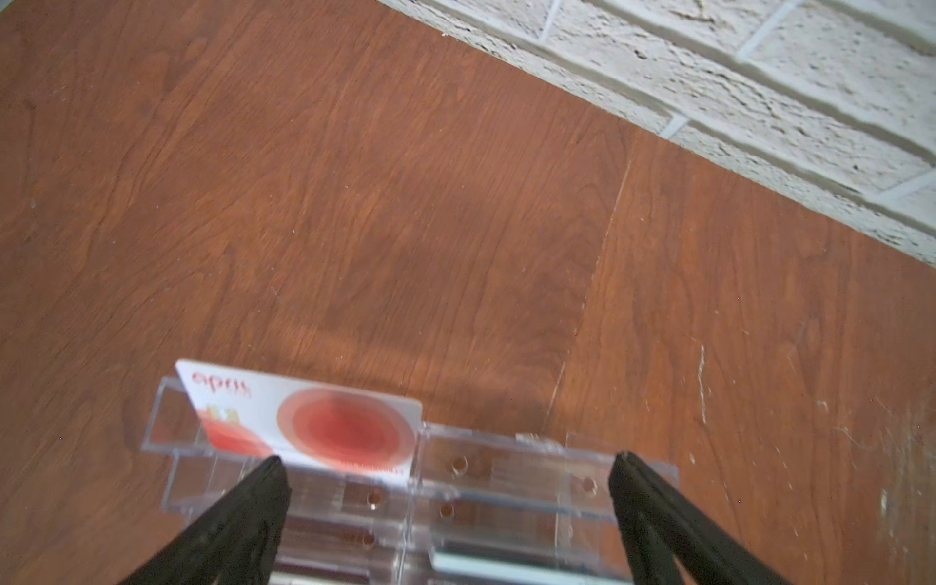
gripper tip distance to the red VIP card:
57 millimeters
